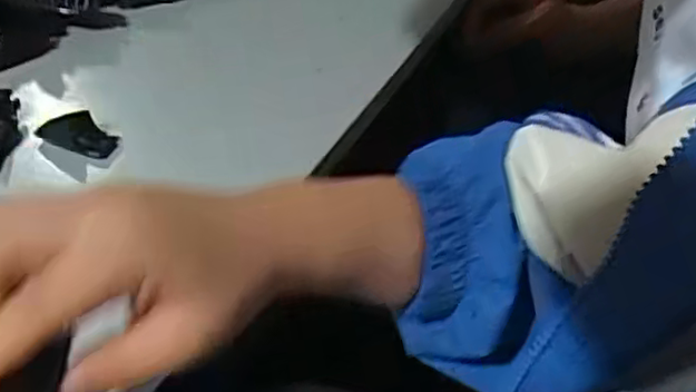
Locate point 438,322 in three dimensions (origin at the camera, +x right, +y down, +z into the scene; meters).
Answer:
(0.036, 0.051, 0.289)

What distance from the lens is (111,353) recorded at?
200 millimetres

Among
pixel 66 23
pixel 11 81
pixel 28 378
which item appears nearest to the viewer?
pixel 28 378

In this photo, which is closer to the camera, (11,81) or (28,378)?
(28,378)

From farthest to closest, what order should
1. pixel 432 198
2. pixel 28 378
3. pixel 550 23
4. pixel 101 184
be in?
pixel 550 23, pixel 432 198, pixel 101 184, pixel 28 378

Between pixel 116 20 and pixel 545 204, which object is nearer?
pixel 545 204

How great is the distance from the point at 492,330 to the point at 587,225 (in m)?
0.05

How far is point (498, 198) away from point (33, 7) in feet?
1.10

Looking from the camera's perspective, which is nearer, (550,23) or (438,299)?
(438,299)

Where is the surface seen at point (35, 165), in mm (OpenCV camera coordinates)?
(-155, -15, 352)

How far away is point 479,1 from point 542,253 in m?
0.32

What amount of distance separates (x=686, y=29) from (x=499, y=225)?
13.6 centimetres

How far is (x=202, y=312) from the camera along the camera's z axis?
20.4 cm

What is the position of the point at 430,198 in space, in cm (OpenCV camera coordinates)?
(3.1, 0.1, 27.4)

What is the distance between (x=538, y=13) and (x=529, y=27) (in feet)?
0.04

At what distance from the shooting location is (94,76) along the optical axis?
16.84 inches

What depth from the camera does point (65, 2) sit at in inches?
17.42

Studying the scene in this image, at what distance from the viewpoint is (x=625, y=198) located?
240 millimetres

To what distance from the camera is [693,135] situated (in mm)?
198

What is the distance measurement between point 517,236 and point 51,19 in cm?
33.1

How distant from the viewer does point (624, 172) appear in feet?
0.79

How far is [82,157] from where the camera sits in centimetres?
35.9

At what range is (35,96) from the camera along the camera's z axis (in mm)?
403
